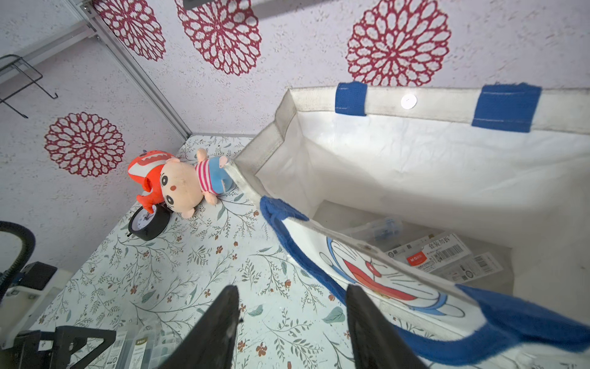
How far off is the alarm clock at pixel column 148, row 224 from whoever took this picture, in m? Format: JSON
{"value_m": 0.506}
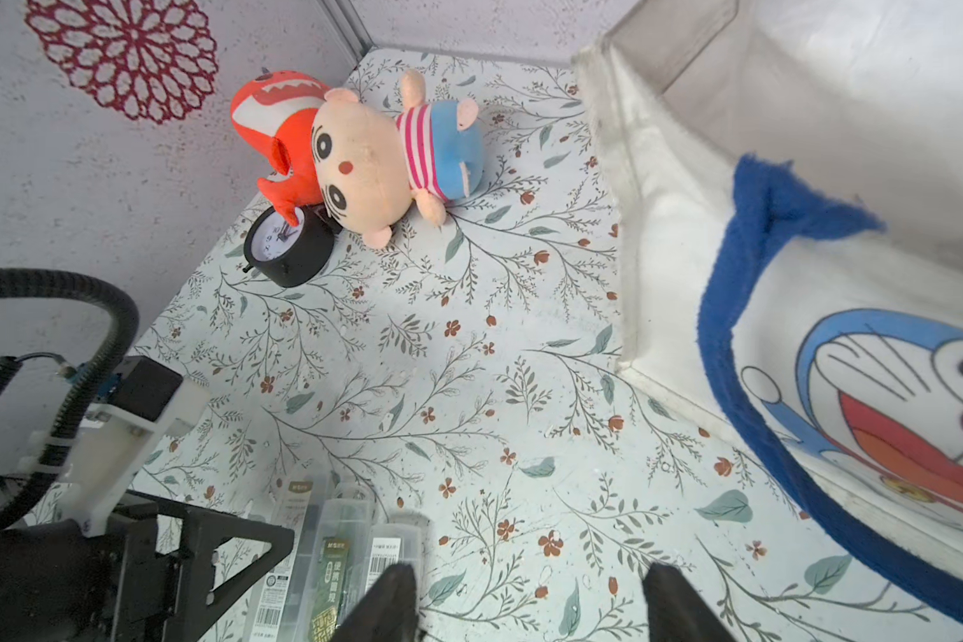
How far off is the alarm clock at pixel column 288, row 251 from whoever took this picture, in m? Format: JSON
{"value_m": 0.457}
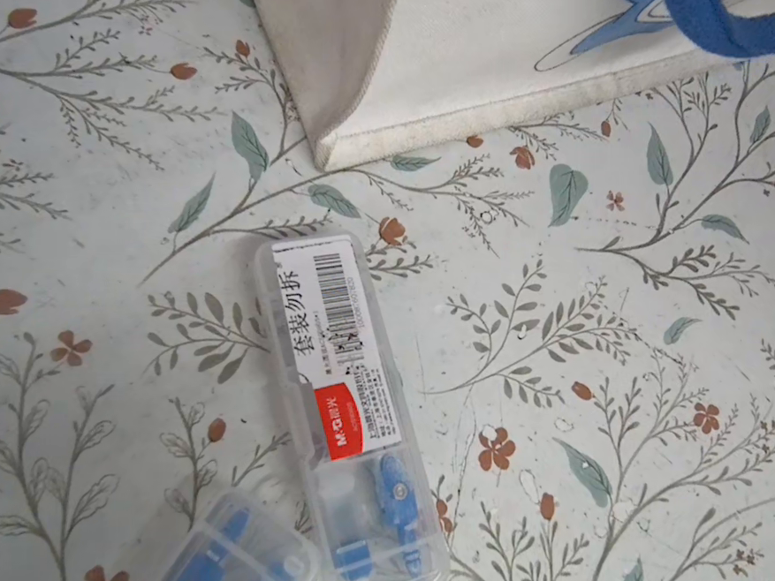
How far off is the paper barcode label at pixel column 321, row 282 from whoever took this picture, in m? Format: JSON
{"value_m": 0.214}
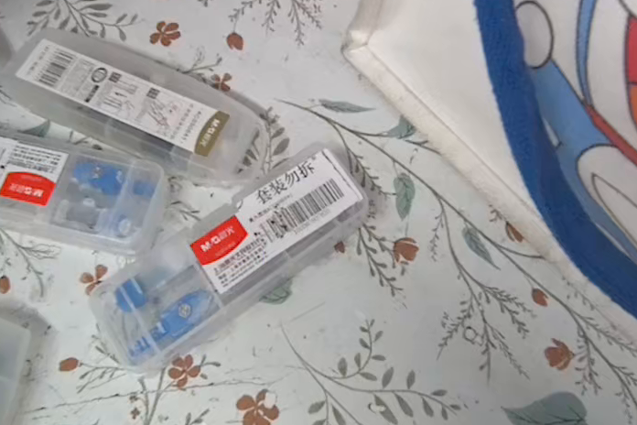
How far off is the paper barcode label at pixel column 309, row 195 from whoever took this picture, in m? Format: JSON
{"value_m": 0.283}
